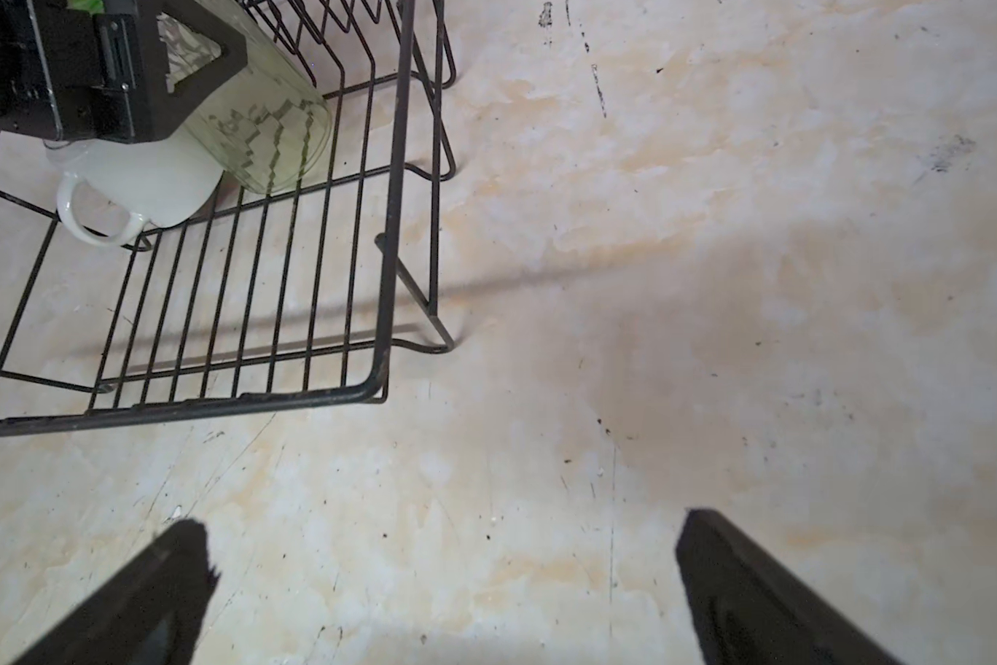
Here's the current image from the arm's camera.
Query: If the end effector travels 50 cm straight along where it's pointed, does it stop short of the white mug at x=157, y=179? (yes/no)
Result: No
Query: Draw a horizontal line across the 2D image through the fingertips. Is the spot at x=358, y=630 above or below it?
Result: Below
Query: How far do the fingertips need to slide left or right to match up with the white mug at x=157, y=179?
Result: 194 mm to the left
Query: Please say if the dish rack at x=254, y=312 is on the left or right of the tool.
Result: Left
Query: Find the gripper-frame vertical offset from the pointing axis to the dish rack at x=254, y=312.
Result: 84 mm down
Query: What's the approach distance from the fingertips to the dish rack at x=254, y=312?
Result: 229 mm
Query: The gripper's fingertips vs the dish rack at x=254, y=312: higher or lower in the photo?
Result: Lower
